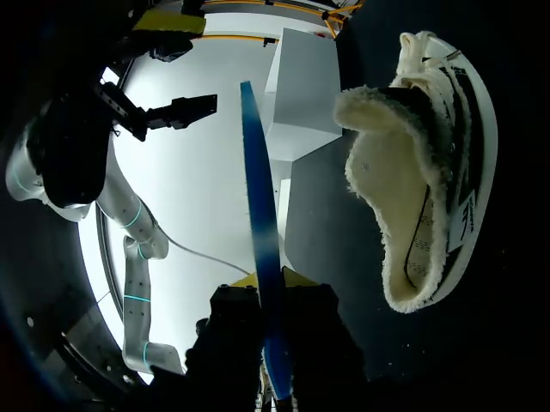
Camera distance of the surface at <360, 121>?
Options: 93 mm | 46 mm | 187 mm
93 mm
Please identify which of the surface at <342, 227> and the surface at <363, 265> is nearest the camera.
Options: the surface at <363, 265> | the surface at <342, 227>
the surface at <363, 265>
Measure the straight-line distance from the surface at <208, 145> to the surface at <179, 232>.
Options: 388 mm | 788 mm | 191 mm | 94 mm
788 mm
